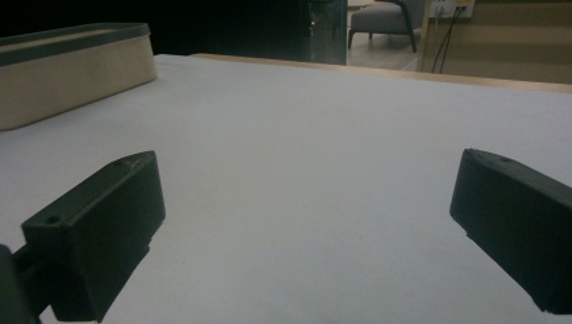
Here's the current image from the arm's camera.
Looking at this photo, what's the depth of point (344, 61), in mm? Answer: About 2159 mm.
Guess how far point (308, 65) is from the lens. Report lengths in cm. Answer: About 58.8 cm.
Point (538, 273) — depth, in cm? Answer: About 6.0 cm.
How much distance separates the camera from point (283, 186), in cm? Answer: About 23.0 cm.
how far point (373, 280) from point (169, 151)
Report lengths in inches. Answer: About 9.1 in.
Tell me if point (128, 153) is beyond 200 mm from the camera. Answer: Yep.
